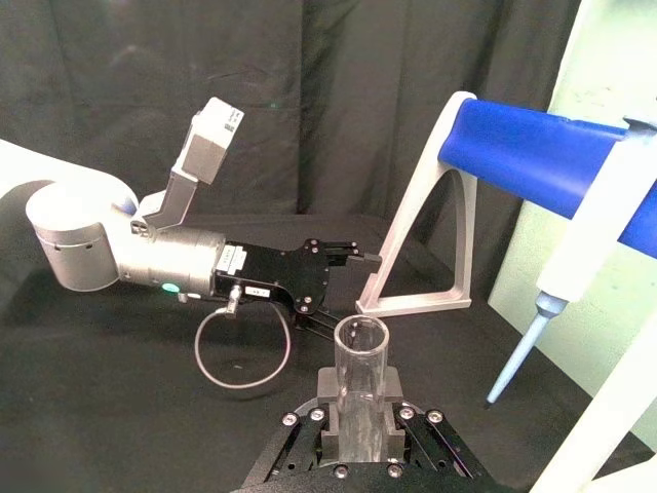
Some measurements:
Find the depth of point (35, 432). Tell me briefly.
Maybe 32.0 cm.

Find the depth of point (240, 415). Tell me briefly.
Maybe 35.5 cm.

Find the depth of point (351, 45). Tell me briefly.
Maybe 70.4 cm.

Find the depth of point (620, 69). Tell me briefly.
Maybe 66.6 cm.

